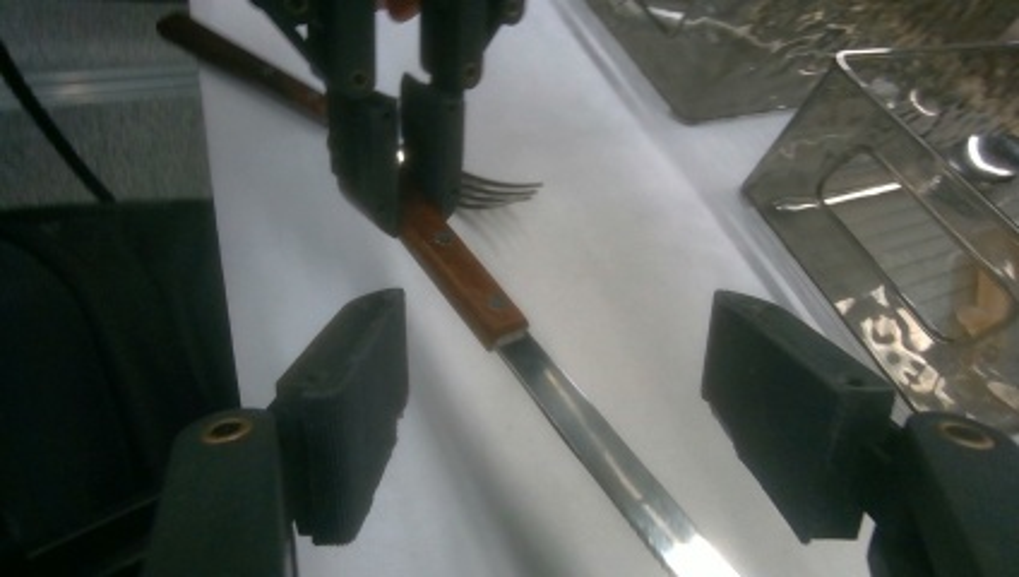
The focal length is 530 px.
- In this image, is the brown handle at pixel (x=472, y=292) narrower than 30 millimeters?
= Yes
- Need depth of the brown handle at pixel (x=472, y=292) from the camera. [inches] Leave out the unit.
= 5.8
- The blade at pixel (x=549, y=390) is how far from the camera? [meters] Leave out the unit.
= 0.137
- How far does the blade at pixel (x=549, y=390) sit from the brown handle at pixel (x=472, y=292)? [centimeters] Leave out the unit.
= 3.4
